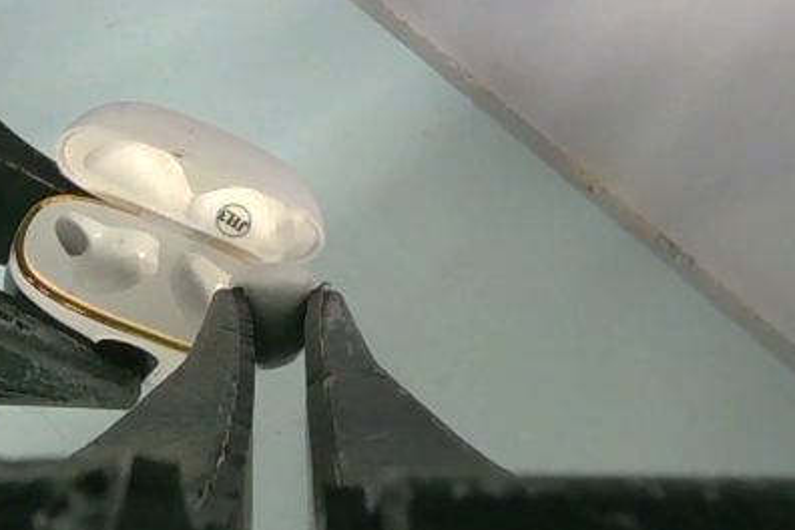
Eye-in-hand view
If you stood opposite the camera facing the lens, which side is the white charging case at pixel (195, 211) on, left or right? right
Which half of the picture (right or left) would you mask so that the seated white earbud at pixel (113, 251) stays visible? right
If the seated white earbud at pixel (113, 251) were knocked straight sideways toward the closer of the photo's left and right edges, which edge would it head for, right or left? left
